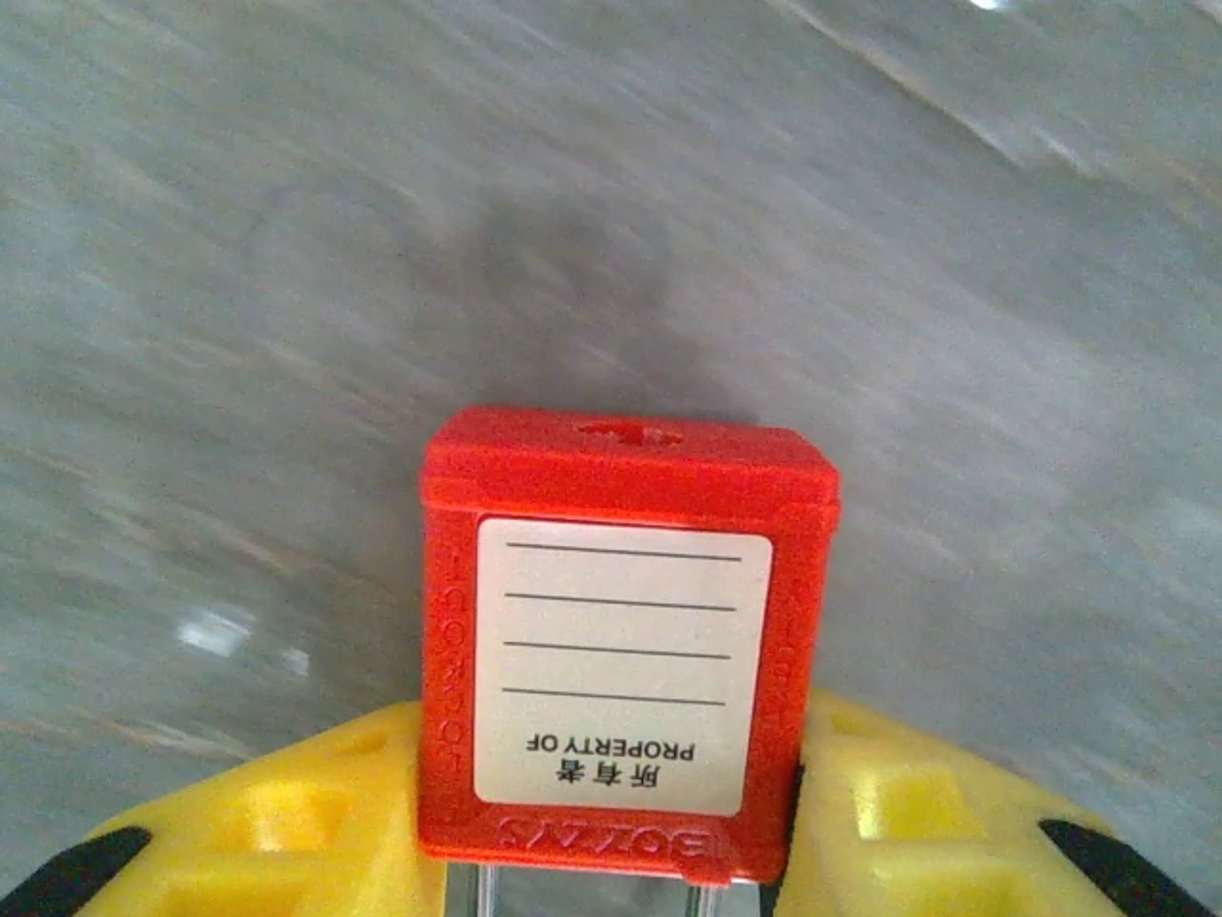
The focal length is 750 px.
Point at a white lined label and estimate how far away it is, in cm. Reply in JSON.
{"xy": [617, 631], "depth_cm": 7.2}
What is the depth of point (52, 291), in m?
0.081
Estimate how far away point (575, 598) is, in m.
0.072
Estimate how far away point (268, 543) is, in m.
0.089
